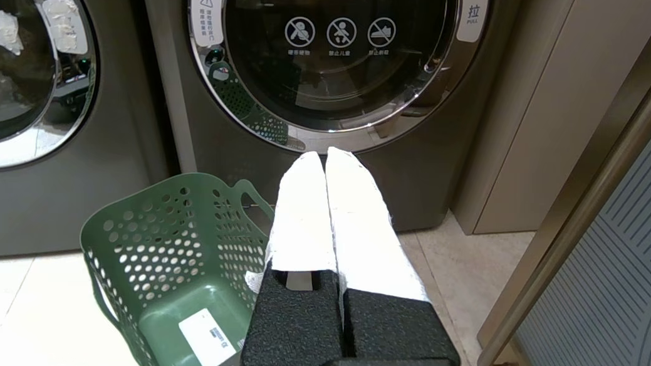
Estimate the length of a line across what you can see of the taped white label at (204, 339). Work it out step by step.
Actual size ≈ 6.8 cm
Edges: (192, 348), (220, 329)
Size in pixels = √((220 − 192)² + (348 − 329)²) = 34 px
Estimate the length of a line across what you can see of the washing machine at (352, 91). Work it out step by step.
Actual size ≈ 64.0 cm
Edges: (165, 91), (488, 91)
Size in pixels = 488 − 165 = 323 px
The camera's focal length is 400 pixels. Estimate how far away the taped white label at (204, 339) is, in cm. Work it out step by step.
Distance = focal length × actual size / size in pixels = 400 × 6.8 / 34 = 80.0 cm
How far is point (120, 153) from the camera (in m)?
0.84
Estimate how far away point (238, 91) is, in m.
0.75
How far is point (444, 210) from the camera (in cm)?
102.4
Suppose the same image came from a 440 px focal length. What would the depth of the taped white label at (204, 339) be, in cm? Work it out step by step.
Distance = focal length × actual size / size in pixels = 440 × 6.8 / 34 = 88.0 cm
